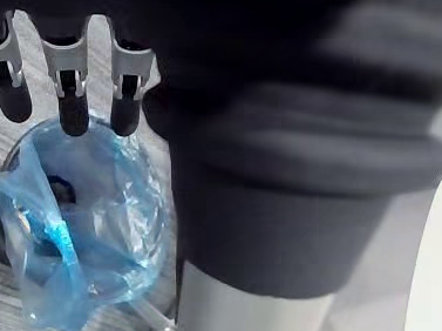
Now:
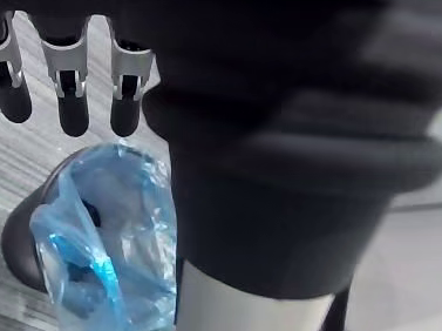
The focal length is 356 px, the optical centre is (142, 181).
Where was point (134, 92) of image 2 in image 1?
on the gripper
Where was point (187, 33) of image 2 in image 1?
on the gripper
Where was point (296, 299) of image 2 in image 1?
on the gripper
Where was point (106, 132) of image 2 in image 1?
hidden
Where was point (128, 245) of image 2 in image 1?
[100, 221]
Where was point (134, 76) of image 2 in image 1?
on the gripper
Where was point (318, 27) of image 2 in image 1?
on the gripper
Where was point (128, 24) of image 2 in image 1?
on the gripper
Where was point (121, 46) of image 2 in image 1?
on the gripper
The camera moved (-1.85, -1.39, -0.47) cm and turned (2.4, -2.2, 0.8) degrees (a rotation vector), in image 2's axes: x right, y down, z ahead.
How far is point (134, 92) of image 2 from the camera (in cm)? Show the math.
In image 1: it moves with the camera, so can't triangulate
Estimated depth ~ 14.5 cm
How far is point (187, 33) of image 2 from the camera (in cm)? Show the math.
In image 1: it moves with the camera, so can't triangulate
Estimated depth ~ 5.4 cm
